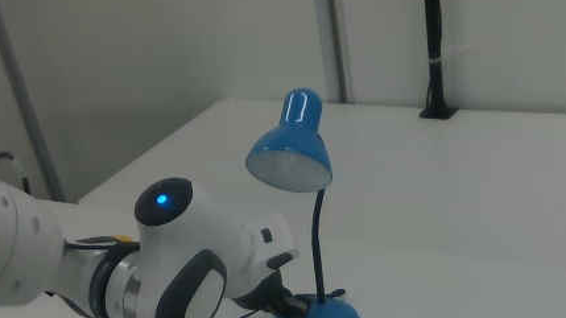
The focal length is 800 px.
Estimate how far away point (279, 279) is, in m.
1.04
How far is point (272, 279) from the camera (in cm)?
102.4
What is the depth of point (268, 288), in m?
1.02
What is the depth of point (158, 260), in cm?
86.0
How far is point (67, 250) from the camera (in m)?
0.87
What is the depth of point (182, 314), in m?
0.86
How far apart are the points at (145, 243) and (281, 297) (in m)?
0.24
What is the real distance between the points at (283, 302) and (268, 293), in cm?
3.6
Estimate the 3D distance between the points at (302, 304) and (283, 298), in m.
0.03
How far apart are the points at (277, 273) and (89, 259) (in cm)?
24.3
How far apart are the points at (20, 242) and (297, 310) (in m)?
0.47
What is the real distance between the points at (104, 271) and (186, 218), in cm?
12.0
